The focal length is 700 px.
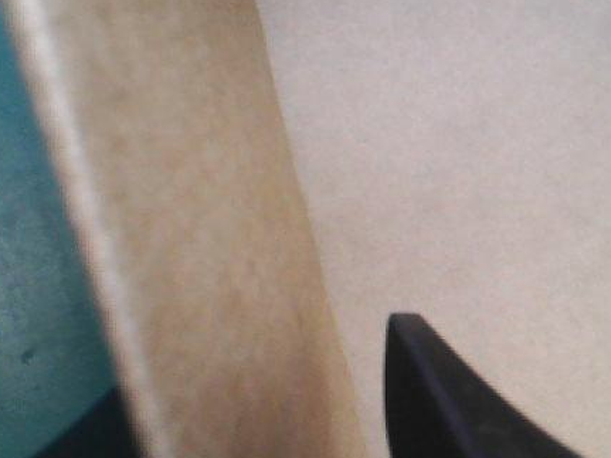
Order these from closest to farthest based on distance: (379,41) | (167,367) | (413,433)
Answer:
(167,367)
(413,433)
(379,41)

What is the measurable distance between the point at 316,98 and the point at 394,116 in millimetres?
19

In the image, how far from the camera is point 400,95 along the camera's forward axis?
0.534 ft

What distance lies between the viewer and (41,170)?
0.160 metres

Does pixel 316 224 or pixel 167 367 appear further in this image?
pixel 316 224

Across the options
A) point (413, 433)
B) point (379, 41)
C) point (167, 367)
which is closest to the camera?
point (167, 367)

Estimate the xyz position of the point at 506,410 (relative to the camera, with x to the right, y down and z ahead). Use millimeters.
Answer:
(25, 22, 88)

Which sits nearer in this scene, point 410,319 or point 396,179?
point 410,319

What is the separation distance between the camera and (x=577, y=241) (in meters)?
0.176

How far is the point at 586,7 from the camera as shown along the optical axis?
0.161 m

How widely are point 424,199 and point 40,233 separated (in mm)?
91

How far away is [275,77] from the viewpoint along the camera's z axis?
0.521 ft

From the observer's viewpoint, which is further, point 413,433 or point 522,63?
point 522,63

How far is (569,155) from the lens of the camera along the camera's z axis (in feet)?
0.558

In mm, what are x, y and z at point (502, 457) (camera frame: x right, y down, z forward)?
(21, 24, 78)

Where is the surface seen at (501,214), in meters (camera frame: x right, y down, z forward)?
(0.048, -0.004, 0.173)

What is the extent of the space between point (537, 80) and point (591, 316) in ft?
0.204

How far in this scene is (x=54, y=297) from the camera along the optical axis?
168 mm

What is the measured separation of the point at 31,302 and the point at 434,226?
98mm

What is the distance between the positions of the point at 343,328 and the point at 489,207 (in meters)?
0.046

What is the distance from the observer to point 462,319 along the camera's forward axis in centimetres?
17.9

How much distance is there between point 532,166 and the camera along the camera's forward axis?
170 millimetres

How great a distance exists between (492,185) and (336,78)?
0.046 meters
